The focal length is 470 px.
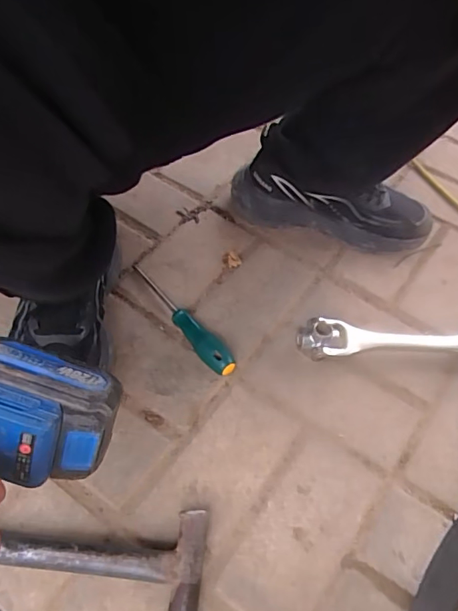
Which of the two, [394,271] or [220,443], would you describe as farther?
[394,271]

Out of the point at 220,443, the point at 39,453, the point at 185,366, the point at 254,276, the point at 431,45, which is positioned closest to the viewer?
the point at 39,453

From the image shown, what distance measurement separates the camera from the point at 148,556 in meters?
0.385

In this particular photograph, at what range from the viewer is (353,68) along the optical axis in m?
0.429

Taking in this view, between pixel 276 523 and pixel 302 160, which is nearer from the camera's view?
pixel 276 523

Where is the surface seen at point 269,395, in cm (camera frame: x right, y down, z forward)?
(4.5, 10.2, 51.5)

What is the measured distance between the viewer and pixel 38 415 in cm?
30.0

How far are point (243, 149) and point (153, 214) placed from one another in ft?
0.628

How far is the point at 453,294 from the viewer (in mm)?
631

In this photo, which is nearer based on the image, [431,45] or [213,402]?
[431,45]

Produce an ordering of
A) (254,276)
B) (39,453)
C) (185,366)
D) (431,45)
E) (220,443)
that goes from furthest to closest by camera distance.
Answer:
(254,276)
(185,366)
(220,443)
(431,45)
(39,453)

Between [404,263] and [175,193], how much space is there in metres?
0.334

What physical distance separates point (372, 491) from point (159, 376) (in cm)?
25.6

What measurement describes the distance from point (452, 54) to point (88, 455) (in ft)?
1.366

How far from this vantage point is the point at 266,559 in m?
0.410

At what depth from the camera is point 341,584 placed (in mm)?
402

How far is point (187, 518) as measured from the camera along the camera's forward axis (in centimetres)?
40.4

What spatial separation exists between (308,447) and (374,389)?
4.29 inches

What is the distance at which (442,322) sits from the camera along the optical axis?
0.599 meters

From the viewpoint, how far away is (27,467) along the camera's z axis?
303mm

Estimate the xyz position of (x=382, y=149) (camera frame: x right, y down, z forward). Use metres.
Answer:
(0.157, -0.156, 0.510)

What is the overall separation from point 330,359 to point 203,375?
0.490 ft

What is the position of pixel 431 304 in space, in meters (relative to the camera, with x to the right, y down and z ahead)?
(0.260, 0.002, 0.614)
